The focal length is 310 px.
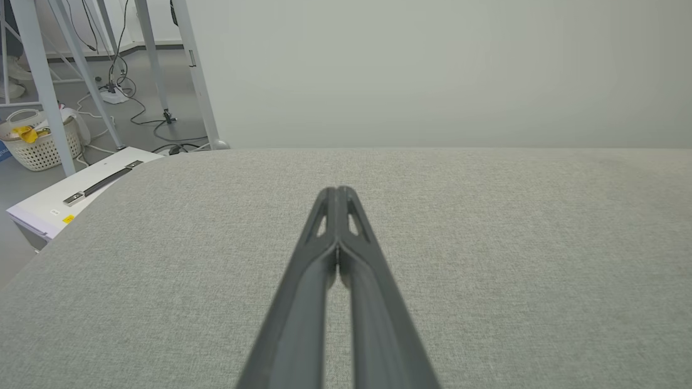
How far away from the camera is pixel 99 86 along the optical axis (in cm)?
155.1

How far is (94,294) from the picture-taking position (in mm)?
242

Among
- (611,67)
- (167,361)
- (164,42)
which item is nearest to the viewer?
(167,361)

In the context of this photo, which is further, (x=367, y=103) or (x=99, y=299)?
(x=367, y=103)

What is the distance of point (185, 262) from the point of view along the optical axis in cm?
26.8

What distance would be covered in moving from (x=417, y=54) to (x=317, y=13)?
19.9 cm

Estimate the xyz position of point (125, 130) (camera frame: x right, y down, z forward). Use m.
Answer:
(-0.906, -0.262, 1.179)

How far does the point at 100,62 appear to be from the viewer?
6.354ft

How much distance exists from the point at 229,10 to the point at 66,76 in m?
1.97

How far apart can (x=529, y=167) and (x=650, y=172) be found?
0.15 meters

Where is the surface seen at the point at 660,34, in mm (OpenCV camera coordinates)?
(571, -289, 540)

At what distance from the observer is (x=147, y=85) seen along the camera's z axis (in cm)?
163.3

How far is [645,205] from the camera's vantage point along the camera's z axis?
1.064 feet

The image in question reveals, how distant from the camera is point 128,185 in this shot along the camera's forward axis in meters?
0.39

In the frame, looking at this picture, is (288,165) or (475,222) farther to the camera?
(288,165)

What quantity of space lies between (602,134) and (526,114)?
0.18 meters

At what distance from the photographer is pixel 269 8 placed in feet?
1.73

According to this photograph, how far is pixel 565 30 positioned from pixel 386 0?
323 mm

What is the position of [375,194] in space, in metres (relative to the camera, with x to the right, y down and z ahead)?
(0.033, 0.000, 0.342)

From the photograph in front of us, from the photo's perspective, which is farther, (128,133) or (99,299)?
(128,133)

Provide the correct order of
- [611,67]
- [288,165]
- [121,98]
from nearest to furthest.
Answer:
[288,165] → [611,67] → [121,98]

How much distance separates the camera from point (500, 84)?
1.950 ft

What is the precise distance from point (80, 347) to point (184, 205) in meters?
0.16
